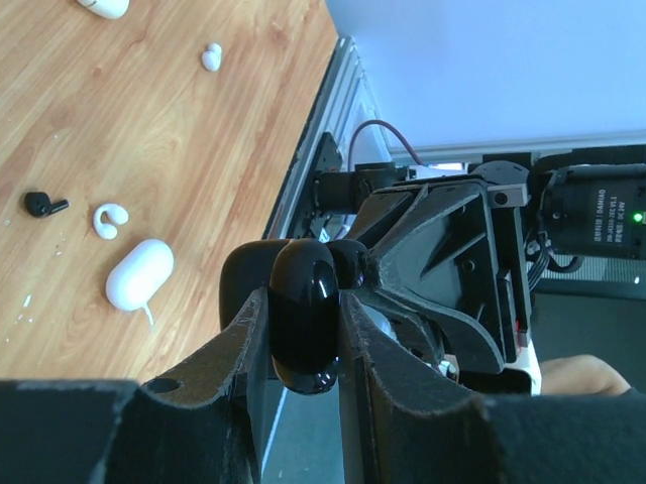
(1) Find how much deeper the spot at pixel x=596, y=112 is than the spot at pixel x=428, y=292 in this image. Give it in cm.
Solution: ~60.0 cm
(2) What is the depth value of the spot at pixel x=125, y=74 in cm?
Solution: ~35.2 cm
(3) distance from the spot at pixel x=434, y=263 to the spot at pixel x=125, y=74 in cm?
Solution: ~30.4 cm
